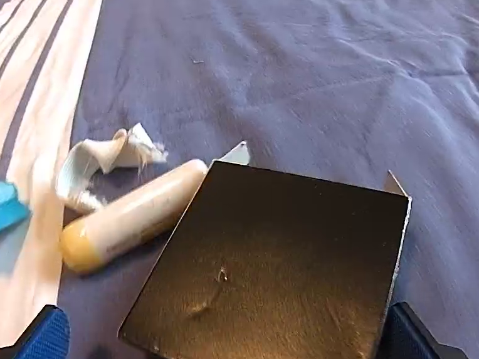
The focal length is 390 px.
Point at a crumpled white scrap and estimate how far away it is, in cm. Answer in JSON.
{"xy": [96, 166], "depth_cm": 16.6}
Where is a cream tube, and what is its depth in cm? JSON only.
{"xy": [131, 213], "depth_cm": 14.5}
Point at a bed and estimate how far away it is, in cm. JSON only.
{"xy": [348, 42], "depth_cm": 22.9}
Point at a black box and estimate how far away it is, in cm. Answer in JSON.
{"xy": [271, 286], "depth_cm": 10.9}
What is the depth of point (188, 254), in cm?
12.2
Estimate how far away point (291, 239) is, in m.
0.117
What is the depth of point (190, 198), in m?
0.147
